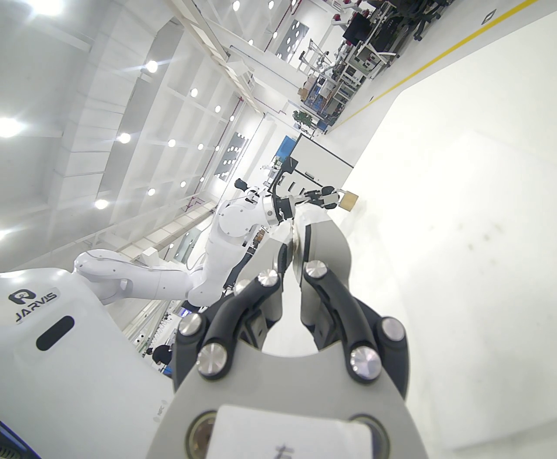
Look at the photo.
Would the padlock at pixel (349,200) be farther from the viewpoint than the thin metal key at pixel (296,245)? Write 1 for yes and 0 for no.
1
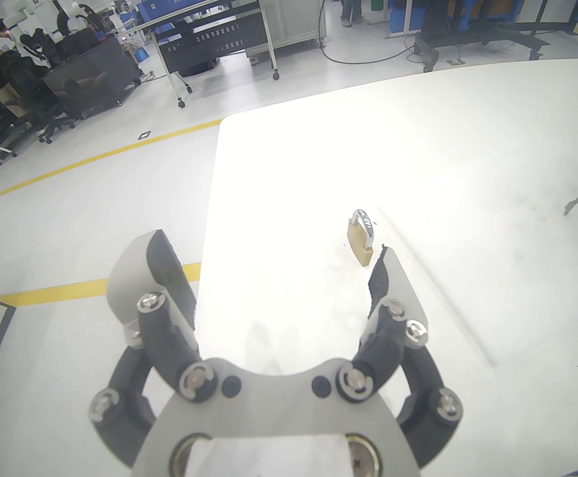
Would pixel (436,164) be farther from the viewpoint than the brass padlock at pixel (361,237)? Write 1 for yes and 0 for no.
1
